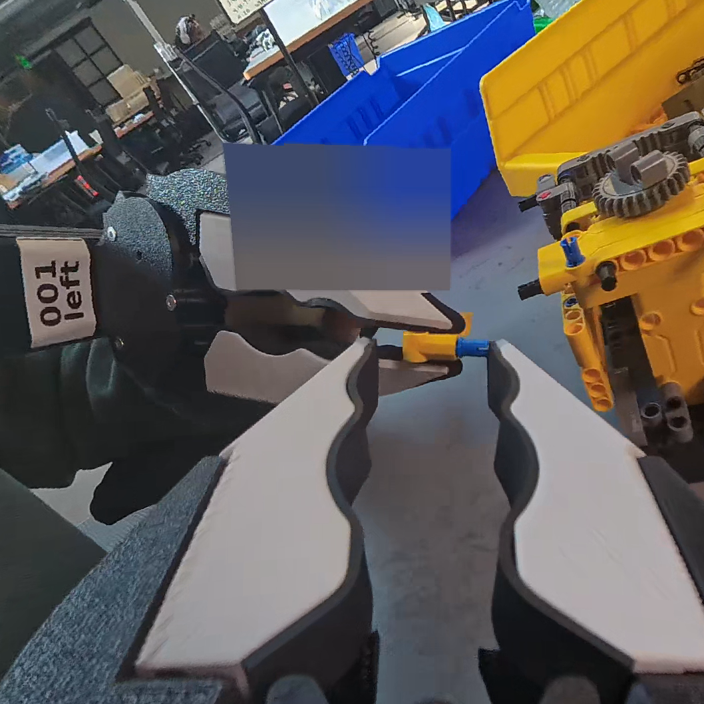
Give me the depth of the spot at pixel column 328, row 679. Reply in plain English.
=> The depth is 0.07 m.
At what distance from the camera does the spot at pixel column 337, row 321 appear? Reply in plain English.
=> About 0.23 m from the camera.
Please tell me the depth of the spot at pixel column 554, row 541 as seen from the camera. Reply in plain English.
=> Its depth is about 0.07 m.
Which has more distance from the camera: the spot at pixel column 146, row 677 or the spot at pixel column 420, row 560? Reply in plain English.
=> The spot at pixel column 420, row 560 is further away.
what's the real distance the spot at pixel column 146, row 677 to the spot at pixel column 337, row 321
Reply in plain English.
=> That's roughly 0.17 m.
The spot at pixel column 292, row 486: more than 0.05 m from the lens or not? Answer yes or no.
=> yes
